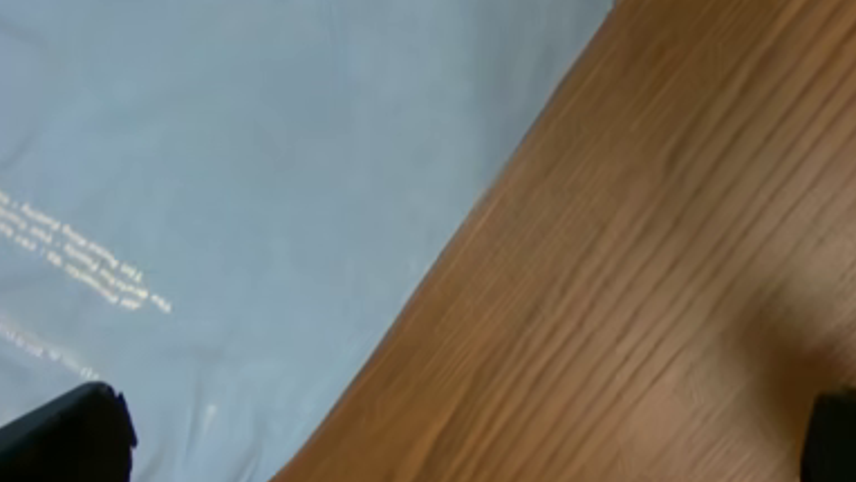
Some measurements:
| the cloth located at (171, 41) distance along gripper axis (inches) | 10.5 |
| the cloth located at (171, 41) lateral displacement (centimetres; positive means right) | -14.4 |
